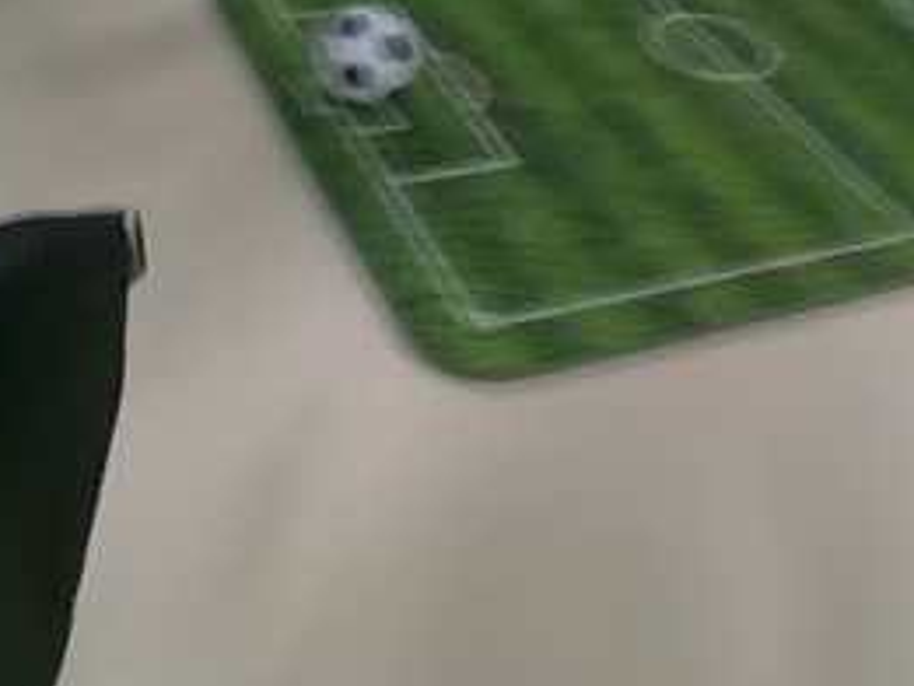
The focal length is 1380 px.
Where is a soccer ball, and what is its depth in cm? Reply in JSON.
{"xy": [365, 47], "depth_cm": 32.4}
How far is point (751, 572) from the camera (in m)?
0.219
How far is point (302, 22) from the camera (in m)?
0.360
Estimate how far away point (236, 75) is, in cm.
33.5
